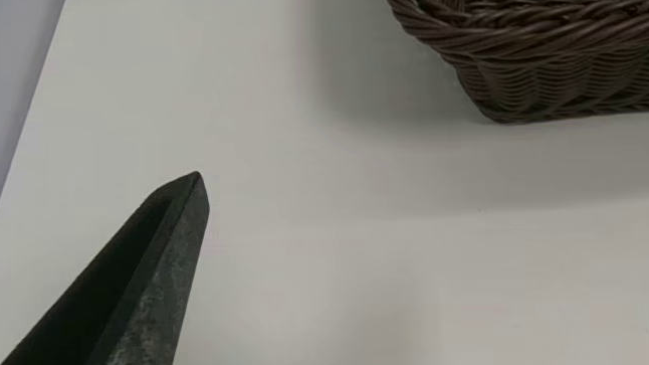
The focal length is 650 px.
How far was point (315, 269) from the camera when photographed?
11.92 inches

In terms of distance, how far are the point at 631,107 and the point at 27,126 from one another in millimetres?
332

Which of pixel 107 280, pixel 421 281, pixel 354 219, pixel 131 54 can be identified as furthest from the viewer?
pixel 131 54

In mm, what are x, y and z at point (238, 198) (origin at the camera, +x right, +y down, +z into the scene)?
(-42, 9, 334)

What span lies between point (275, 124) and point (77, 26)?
16.5cm

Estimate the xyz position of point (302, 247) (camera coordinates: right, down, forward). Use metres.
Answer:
(-0.009, 0.031, 0.311)

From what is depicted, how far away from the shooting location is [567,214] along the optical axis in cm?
28.9

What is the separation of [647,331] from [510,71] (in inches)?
4.76

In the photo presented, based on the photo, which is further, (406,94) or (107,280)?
(406,94)

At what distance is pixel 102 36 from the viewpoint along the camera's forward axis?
0.422m

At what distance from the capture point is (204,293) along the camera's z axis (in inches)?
12.19

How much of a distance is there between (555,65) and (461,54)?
0.041 m

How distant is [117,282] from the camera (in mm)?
92

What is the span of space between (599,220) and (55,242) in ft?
0.881

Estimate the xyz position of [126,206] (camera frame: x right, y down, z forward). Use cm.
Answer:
(-10.1, 1.3, 34.7)

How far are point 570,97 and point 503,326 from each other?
110mm

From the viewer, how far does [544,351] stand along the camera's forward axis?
259 mm

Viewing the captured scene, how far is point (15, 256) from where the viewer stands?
0.345 m

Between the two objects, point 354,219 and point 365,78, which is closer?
point 354,219

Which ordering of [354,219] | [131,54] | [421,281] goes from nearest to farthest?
[421,281] < [354,219] < [131,54]

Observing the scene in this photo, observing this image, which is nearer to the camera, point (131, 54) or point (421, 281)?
point (421, 281)

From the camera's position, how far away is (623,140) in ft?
0.995

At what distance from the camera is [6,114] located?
390mm
